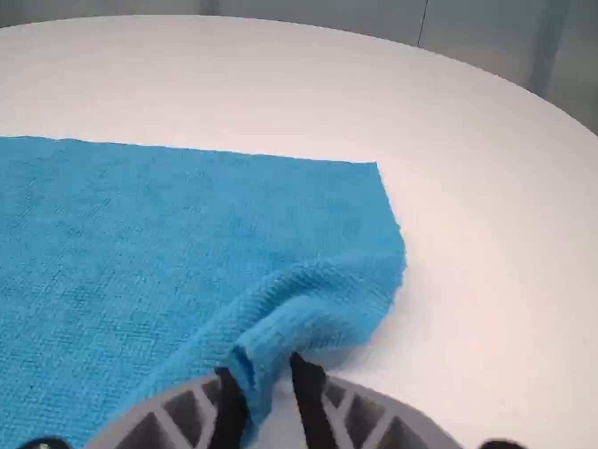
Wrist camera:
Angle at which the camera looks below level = 33 deg
